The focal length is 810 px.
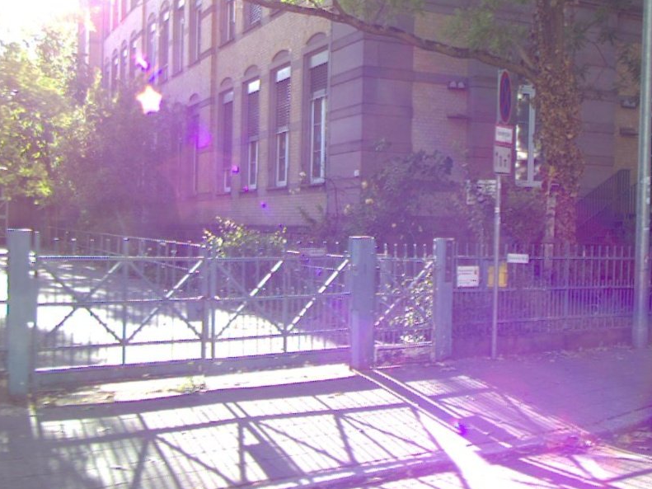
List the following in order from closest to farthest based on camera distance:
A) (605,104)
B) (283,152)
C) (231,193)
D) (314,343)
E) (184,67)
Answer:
1. (314,343)
2. (605,104)
3. (283,152)
4. (231,193)
5. (184,67)

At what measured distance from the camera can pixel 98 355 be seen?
338 inches

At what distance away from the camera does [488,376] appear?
8.22 metres

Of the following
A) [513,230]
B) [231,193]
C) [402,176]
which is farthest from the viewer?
[231,193]

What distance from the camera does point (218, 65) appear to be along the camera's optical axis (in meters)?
25.4

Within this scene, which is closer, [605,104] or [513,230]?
[513,230]

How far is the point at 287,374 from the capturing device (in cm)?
787

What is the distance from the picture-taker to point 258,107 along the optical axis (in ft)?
73.1

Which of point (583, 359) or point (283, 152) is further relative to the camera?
point (283, 152)

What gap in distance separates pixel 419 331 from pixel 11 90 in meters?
5.30

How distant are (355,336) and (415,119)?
9749 mm

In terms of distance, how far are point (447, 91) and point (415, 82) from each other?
832 mm

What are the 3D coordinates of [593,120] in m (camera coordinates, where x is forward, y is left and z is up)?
(19.29, -6.28, 2.79)

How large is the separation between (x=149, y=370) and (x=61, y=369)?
0.83 metres

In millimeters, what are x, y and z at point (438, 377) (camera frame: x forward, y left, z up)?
(8101, -1109, -1264)

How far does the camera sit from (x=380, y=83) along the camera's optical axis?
56.0 ft

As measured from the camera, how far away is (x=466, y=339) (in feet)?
30.9

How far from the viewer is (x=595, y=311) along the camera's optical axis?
38.1 ft

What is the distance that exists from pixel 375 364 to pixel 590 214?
12.3 meters

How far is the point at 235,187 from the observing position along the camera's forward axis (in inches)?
940

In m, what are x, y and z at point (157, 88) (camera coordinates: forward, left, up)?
(27.93, 5.90, 5.21)

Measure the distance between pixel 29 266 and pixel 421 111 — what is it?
12.1 meters

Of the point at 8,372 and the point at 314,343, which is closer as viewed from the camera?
the point at 8,372
